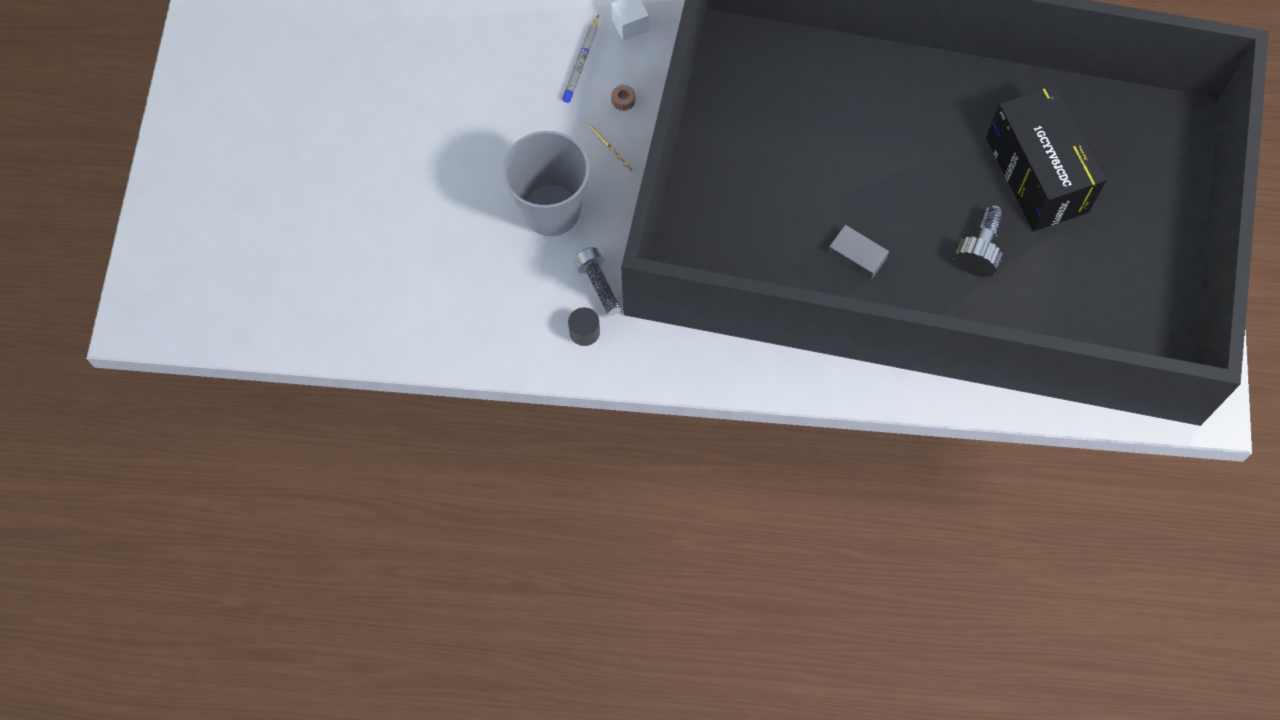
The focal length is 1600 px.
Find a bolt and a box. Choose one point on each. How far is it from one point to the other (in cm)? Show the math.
Bolt: pixel (591, 267), depth ≈ 167.3 cm
Box: pixel (1045, 158), depth ≈ 165.1 cm
Offset in the image plane ≈ 48.2 cm
Depth offset = 167.3 - 165.1 = 2.2 cm
Straight-line distance = √(offset in the image plane² + depth offset²) = √(48.2² + 2.2²) = 48.3 cm
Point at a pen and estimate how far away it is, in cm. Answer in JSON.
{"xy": [580, 61], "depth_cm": 178.0}
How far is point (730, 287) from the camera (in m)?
1.556
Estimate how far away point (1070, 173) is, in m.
1.645
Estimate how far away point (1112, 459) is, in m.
2.467
